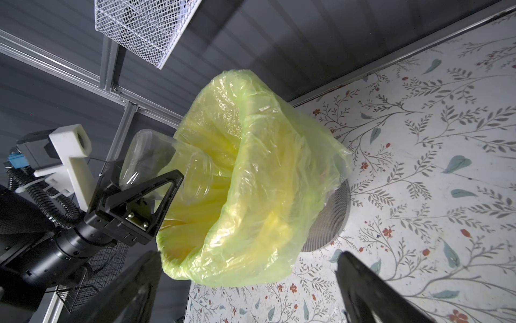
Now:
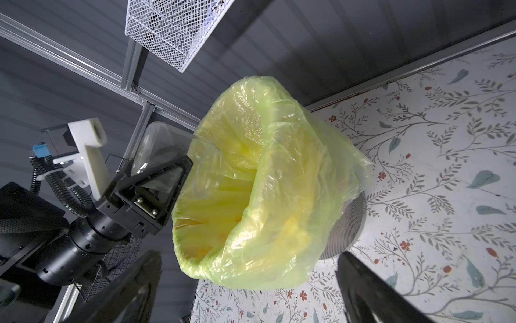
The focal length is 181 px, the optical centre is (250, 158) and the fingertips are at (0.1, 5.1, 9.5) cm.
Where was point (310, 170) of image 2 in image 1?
[287, 162]
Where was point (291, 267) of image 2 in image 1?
[273, 261]
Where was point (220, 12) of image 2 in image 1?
[193, 4]
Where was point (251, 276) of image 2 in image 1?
[233, 272]
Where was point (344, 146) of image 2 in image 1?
[324, 137]
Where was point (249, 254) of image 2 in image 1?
[229, 251]
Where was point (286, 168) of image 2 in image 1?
[262, 161]
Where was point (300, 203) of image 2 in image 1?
[278, 195]
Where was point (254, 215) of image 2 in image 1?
[231, 211]
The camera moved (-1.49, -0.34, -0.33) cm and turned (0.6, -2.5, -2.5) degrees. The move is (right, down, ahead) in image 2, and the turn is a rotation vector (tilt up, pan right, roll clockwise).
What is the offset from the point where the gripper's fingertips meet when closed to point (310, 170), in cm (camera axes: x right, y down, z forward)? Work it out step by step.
In image 1: (287, 162)
Lens distortion: small
Corrected for the turn = (287, 162) rotated by (-0.6, 2.5, 2.5) degrees = (295, 166)
Shift in x = 295 − 310 = -15 px
Pixels from centre = 295 − 250 = 45 px
Depth = (focal length × move right − pixels from centre × move ahead) ÷ shift = (181 × (-1.49) − 45 × (-0.33)) ÷ (-15) = (-269.69 − (-14.85)) ÷ (-15) = -254.84 ÷ (-15) = 17.0 cm
Right of the camera = (x − centre x) × depth ÷ focal length = (310 − 250) × 17.0 ÷ 181 = 5.6 cm
Down from the camera = (y − centre y) × depth ÷ focal length = (170 − 158) × 17.0 ÷ 181 = 1.1 cm
Offset = (right, down, depth) − fingertips = (5.6, 1.1, 17.0) − (0.1, 5.1, 9.5) = (5.5, -4.0, 7.5) cm
Between the fingers? no
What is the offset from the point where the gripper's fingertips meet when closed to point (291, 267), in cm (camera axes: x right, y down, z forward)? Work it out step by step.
In image 1: (273, 261)
Lens distortion: small
Corrected for the turn = (273, 261) rotated by (-0.6, 2.5, 2.5) degrees = (277, 265)
Shift in x = 277 − 291 = -14 px
Pixels from centre = 277 − 250 = 27 px
Depth = (focal length × move right − pixels from centre × move ahead) ÷ shift = (181 × (-1.49) − 27 × (-0.33)) ÷ (-14) = (-269.69 − (-8.91)) ÷ (-14) = -260.78 ÷ (-14) = 18.6 cm
Right of the camera ≈ 4.3 cm
Down from the camera ≈ 10.4 cm
Offset = (right, down, depth) − fingertips = (4.3, 10.4, 18.6) − (0.1, 5.1, 9.5) = (4.2, 5.3, 9.1) cm
Between the fingers? no
